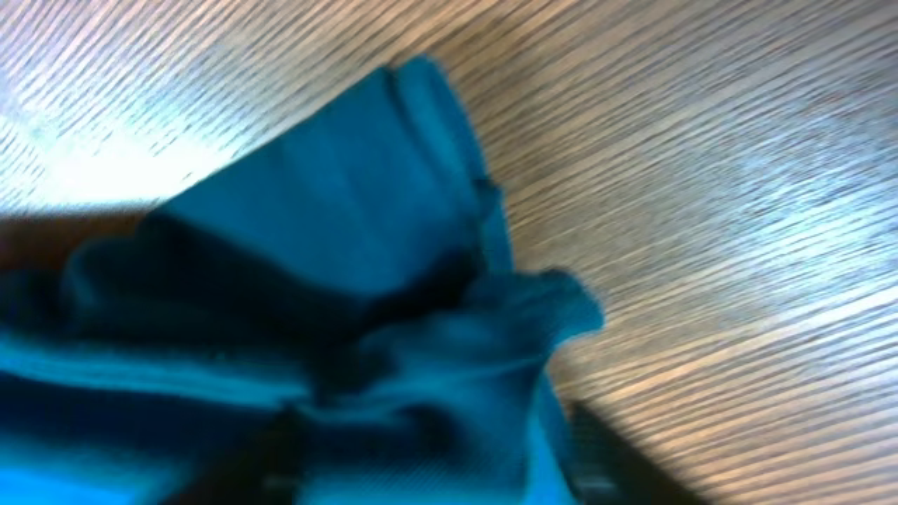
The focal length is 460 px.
How far must the end effector move forward until its tips are level with the blue garment at x=313, y=293 (inches)? Tell me briefly. -> Around 2.4 inches to go.
Give the horizontal offset in the image from the fingertips to the blue garment at x=313, y=293. In inches, please. Tell me briefly. -> About 1.7 inches left.
